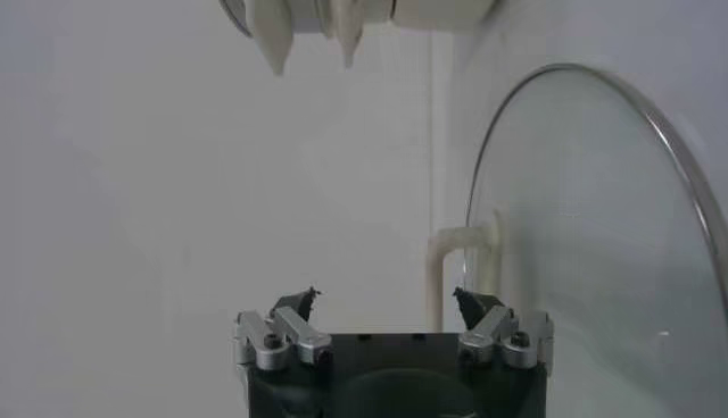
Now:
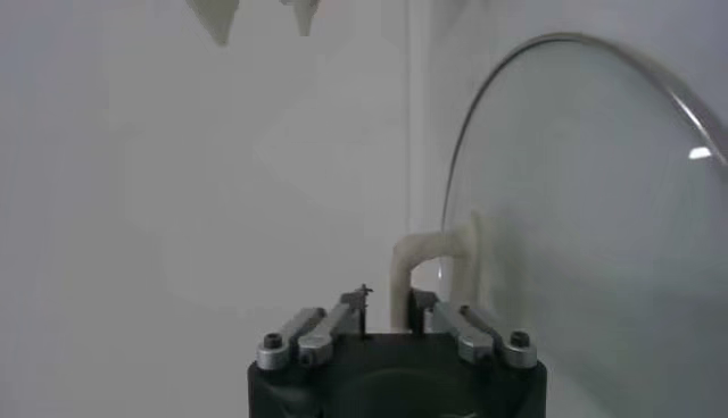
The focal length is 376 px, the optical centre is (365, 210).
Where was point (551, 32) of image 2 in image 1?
[557, 63]
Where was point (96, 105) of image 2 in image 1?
[153, 123]
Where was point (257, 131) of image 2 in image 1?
[294, 145]
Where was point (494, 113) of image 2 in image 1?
[511, 127]
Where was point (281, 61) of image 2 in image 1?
[316, 82]
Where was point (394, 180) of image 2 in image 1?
[419, 189]
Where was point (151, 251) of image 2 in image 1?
[199, 254]
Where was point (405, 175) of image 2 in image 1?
[429, 184]
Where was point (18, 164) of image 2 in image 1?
[88, 176]
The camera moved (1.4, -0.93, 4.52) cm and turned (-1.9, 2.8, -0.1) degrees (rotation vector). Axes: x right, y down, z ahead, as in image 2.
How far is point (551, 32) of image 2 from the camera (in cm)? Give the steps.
In image 1: (557, 63)
Lens distortion: small
Without the rotation = (557, 63) rotated by (1.9, -2.8, 0.1) degrees = (537, 52)
Disparity in y = 52 - 32 = 20 px
Pixels from centre = 52 - 210 = -158 px
Depth = (focal length × move down - pixels from centre × move ahead) / disparity = (376 × (-0.93) - (-158) × 4.52) / 20 = (-349.68 - (-714.16)) / 20 = 364.48 / 20 = 18.2 cm
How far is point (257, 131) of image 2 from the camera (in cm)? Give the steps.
In image 1: (294, 145)
Lens distortion: small
Without the rotation = (294, 145) rotated by (1.9, -2.8, 0.1) degrees = (274, 131)
Disparity in x = 274 - 257 = 17 px
Pixels from centre = 274 - 365 = -91 px
Depth = (focal length × move right - pixels from centre × move ahead) / disparity = (376 × 1.4 - (-91) × 4.52) / 17 = (526.4 - (-411.32)) / 17 = 937.72 / 17 = 55.2 cm
